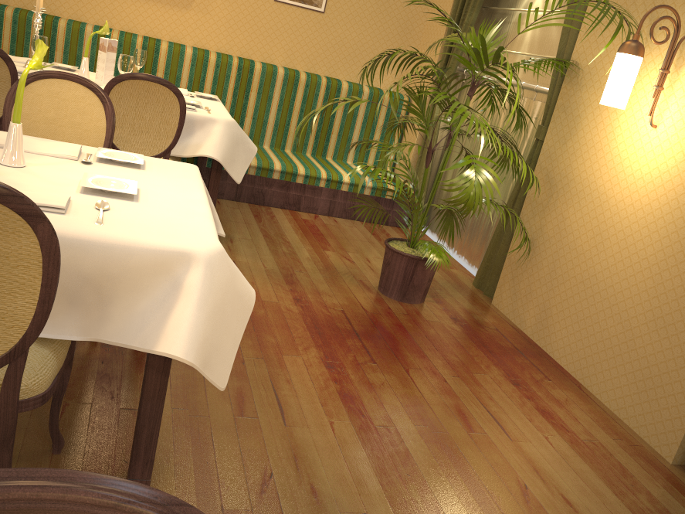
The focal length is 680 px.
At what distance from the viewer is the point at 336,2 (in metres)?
5.76

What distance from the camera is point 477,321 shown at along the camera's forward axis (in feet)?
13.1

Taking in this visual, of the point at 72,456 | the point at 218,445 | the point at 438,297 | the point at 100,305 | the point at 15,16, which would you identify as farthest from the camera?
the point at 15,16

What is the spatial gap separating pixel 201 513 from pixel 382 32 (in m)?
5.82

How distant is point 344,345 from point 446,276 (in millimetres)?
1658

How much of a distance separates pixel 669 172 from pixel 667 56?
1.71 ft

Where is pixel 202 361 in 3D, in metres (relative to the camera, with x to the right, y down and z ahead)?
(-0.34, 0.25, 1.64)

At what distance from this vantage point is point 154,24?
17.9 feet

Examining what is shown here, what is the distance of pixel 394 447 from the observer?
2493mm

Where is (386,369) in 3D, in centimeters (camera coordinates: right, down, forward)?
(20, 51, 309)

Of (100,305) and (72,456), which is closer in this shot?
(100,305)

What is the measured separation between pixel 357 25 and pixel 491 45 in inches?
99.0

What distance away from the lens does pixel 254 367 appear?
9.22ft

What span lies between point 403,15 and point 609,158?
303 cm

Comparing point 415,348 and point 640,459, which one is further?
point 415,348

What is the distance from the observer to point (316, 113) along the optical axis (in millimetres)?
3942

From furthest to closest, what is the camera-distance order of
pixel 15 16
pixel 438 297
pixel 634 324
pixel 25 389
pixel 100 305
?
pixel 15 16 > pixel 438 297 > pixel 634 324 > pixel 100 305 > pixel 25 389

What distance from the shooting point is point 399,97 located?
6018 millimetres

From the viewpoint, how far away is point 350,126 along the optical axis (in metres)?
5.97

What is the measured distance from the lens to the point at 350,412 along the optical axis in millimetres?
2654

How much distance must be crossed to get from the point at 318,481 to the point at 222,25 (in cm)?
439

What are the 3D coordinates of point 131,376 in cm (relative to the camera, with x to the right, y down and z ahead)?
(-78, 44, 252)

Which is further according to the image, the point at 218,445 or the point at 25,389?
the point at 218,445
